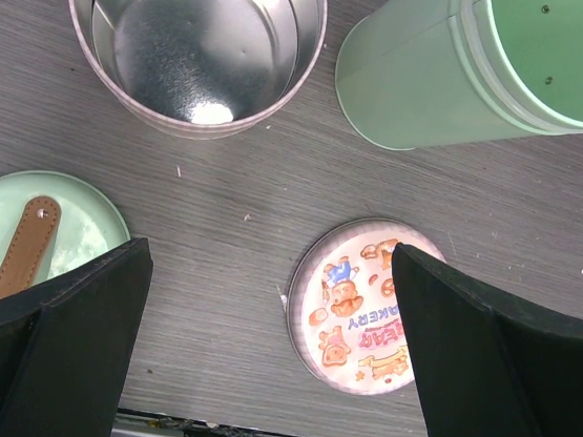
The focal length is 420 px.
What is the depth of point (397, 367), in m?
0.317
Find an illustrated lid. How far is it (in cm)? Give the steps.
Location: (345, 326)
Edge pixels: (338, 387), (381, 218)
Size in the image = sqrt((381 - 338)^2 + (387 - 218)^2) = 174 px
True size: about 12.9 cm
Distance from the camera = focal length * true size / size in the image = 420 * 12.9 / 174 = 31.1 cm
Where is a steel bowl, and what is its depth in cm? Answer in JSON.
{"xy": [203, 38], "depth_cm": 28.0}
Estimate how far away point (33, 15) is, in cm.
25.6
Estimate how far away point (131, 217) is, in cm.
27.8
